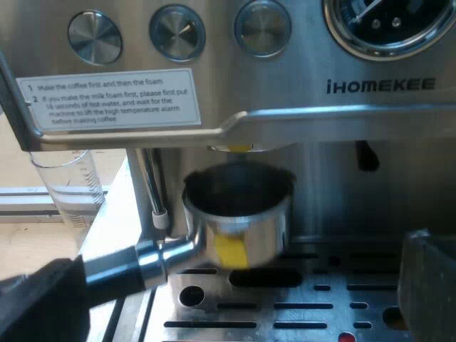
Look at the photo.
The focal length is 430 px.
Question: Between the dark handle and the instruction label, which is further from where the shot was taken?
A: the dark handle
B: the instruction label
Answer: A

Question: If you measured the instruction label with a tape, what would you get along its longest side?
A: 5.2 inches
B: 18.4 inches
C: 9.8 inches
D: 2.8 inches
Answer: D

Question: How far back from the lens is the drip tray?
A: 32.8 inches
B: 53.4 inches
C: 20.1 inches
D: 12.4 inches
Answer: D

